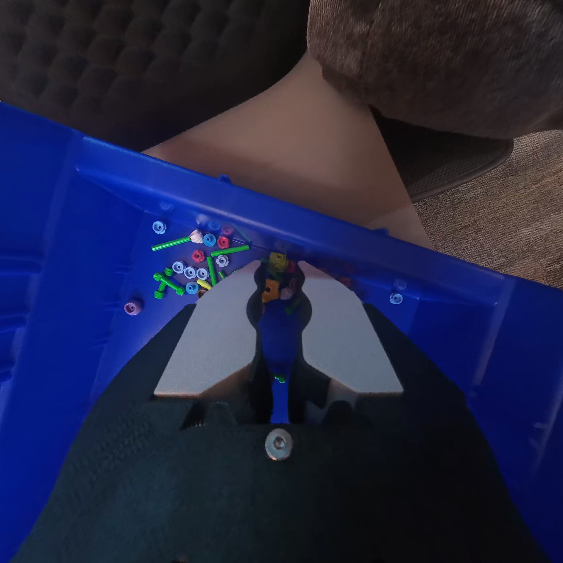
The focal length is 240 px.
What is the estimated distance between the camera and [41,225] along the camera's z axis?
0.093m

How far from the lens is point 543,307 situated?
0.092 metres

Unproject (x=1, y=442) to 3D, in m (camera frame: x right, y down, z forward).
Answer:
(-0.123, 0.071, 0.104)

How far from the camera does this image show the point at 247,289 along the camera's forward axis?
102 mm

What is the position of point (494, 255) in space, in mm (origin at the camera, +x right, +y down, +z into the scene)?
(804, -98, 890)

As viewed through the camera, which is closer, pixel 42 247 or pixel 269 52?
pixel 42 247

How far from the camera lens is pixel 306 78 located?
146 mm

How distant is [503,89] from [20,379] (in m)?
0.235

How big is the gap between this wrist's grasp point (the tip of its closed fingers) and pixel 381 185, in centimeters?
8.4

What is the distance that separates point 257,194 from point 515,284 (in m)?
0.119

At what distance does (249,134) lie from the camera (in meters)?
0.147

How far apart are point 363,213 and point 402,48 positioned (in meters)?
0.076

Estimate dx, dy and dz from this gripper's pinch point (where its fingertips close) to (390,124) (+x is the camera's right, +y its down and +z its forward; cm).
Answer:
(7.6, -9.9, 1.9)

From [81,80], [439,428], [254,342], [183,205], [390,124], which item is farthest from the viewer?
[390,124]

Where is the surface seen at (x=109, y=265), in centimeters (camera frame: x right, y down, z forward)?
(-9.7, -0.9, 13.3)

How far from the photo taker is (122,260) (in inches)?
5.54

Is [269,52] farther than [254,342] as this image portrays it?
Yes

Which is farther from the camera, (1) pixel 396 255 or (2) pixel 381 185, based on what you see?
(2) pixel 381 185

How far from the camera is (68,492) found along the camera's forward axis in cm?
4.6

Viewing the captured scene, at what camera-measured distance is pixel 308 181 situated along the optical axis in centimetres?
15.0

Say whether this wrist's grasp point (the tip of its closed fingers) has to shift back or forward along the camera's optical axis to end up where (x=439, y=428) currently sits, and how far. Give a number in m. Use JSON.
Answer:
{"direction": "back", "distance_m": 0.088}

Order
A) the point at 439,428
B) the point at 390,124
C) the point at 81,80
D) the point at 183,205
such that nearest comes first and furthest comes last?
the point at 439,428
the point at 183,205
the point at 81,80
the point at 390,124

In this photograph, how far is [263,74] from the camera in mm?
136

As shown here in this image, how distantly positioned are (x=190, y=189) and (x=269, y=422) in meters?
0.144

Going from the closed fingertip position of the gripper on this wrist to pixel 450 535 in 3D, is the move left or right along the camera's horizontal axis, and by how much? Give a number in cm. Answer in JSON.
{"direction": "right", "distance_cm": 2.8}

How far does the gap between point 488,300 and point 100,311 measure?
200 millimetres

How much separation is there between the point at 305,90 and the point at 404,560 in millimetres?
195
